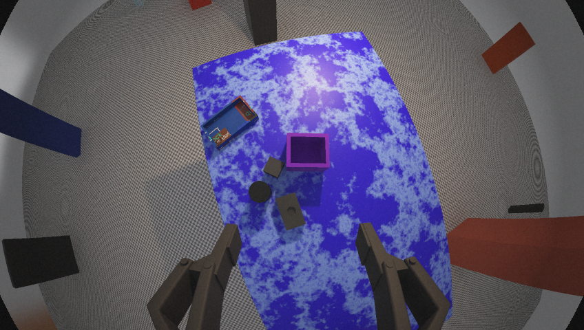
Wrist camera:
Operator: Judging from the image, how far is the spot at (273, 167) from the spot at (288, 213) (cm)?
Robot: 11 cm
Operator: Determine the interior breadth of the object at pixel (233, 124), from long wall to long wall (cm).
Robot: 7 cm
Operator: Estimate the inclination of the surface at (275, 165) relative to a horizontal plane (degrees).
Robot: 0 degrees
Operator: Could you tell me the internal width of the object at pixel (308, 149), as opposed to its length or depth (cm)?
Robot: 6 cm
